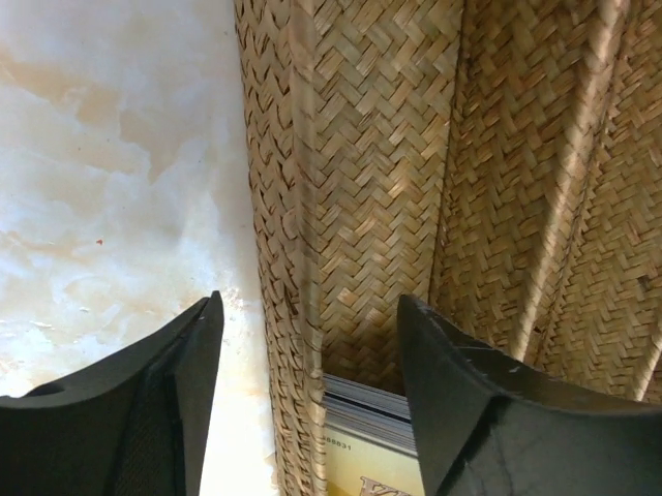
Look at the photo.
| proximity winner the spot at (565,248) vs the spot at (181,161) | The spot at (181,161). |
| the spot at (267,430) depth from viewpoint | 22.6cm. |
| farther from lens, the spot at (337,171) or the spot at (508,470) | The spot at (337,171). |
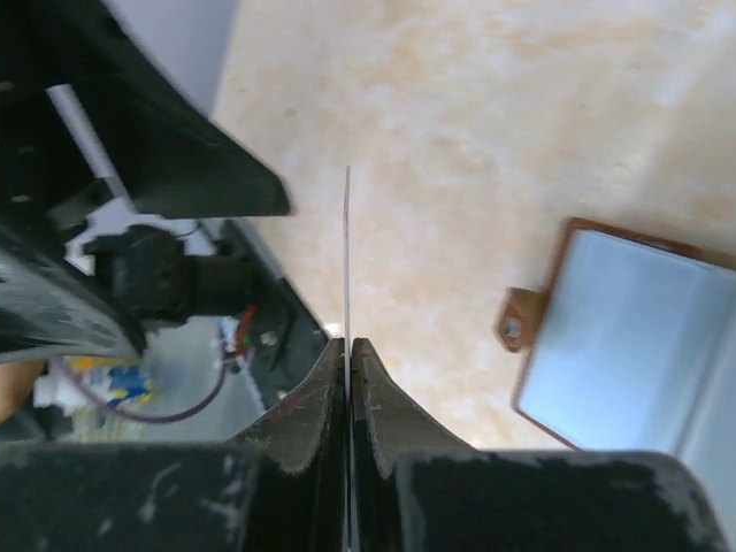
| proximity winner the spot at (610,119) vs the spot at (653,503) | The spot at (653,503). |
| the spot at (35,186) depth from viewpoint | 16.7cm. |
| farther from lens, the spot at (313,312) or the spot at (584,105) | The spot at (313,312). |
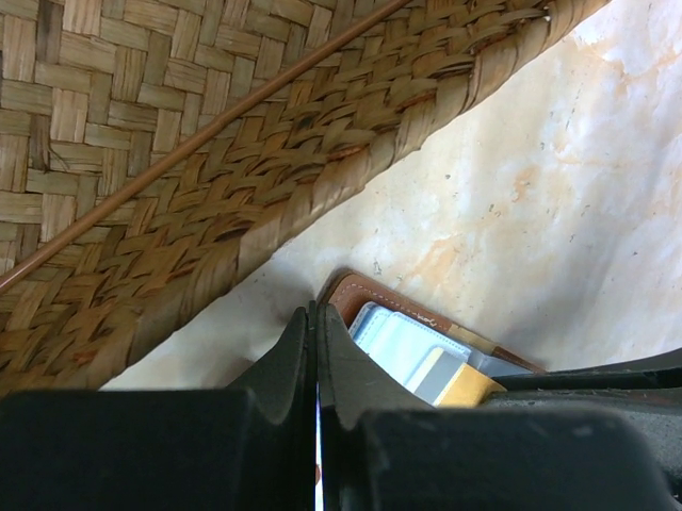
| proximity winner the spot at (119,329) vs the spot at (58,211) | The spot at (119,329). |
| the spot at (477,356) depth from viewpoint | 20.2cm. |
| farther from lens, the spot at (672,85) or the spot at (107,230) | The spot at (672,85). |
